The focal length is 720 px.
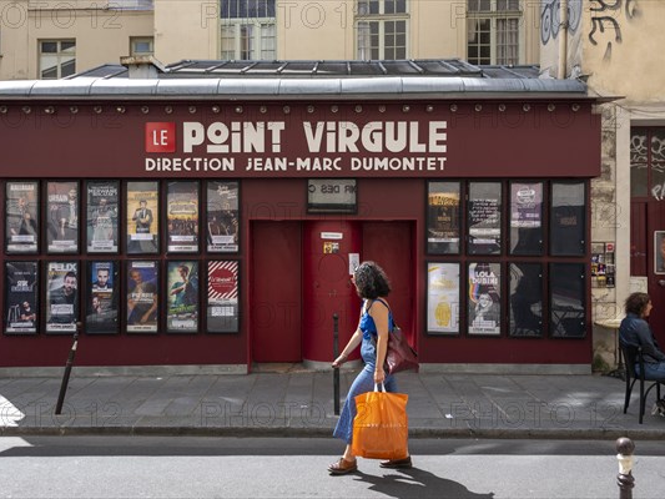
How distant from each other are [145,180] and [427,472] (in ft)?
23.0

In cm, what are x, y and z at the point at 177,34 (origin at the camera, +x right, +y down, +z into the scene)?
(-352, -489, 1627)

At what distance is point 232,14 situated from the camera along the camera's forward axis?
16284mm

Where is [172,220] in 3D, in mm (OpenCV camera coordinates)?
(-2616, -480, 11717)

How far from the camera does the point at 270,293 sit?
12331mm

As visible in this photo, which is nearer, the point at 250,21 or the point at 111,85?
the point at 111,85

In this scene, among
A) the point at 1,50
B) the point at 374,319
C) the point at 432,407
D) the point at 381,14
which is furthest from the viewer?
the point at 1,50

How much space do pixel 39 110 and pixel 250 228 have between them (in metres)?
3.88

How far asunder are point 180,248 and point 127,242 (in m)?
0.87

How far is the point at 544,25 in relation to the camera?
13.6 m

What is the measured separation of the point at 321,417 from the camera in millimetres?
8850

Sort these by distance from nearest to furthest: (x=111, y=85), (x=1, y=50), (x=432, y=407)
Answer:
(x=432, y=407)
(x=111, y=85)
(x=1, y=50)

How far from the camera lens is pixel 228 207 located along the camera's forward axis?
11729mm

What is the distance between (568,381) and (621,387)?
792 millimetres

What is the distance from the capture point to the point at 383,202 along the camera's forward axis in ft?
38.6

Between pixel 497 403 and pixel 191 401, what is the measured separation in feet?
13.5

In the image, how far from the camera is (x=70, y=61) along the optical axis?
20.8 meters

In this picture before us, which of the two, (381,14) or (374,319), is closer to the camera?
(374,319)

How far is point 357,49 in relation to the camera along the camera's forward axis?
16.2m

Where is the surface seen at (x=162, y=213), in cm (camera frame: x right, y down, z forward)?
(-278, -58, 1171)

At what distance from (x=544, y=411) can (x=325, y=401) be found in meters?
2.86

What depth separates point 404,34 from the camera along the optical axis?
16226 mm

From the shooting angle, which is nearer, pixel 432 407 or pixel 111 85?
pixel 432 407
